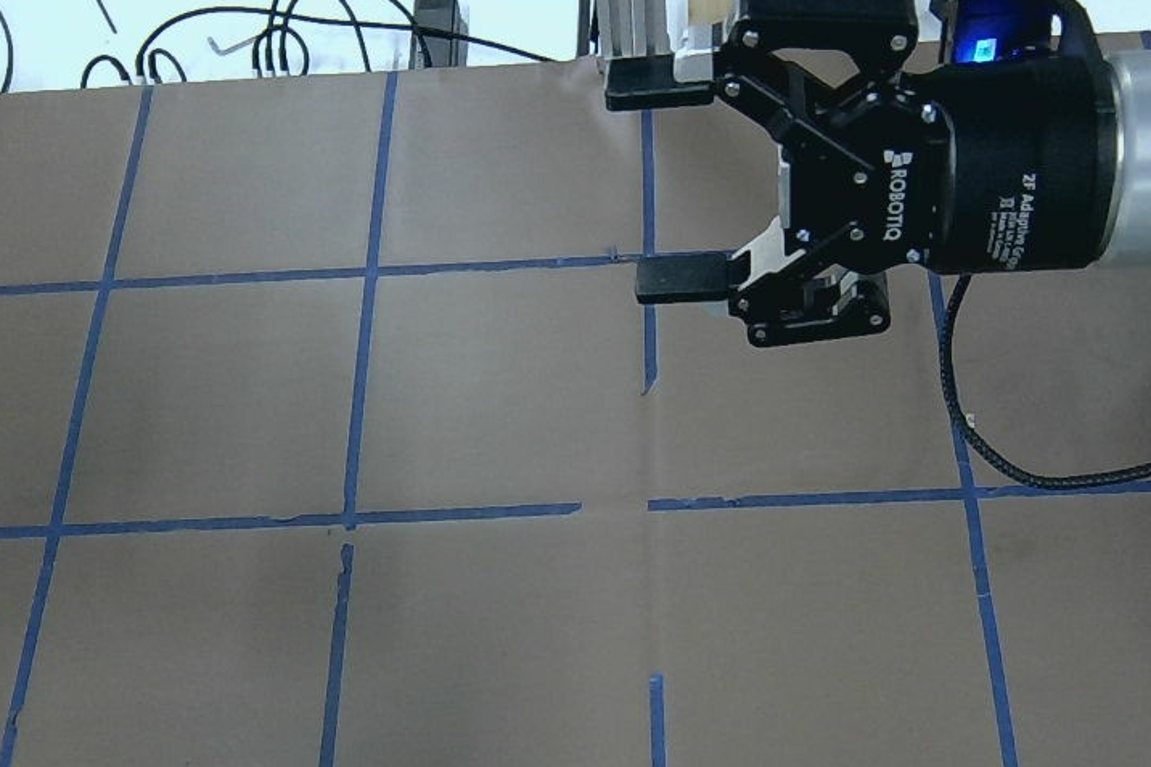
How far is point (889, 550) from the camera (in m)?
0.86
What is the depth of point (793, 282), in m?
0.44
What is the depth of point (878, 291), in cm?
45.9
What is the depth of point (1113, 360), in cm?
91.0
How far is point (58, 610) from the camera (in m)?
0.87
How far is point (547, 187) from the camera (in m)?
1.02
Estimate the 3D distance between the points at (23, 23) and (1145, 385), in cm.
124.4
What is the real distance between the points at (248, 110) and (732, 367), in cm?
54.8
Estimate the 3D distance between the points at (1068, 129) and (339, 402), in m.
0.69
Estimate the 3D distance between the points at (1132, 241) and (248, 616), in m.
0.69
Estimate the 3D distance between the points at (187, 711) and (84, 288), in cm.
41.9
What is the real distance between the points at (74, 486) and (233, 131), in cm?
39.0
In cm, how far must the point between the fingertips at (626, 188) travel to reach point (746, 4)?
8.8
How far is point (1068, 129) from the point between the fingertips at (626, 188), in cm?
15.8
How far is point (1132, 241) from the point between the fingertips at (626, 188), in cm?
18.4
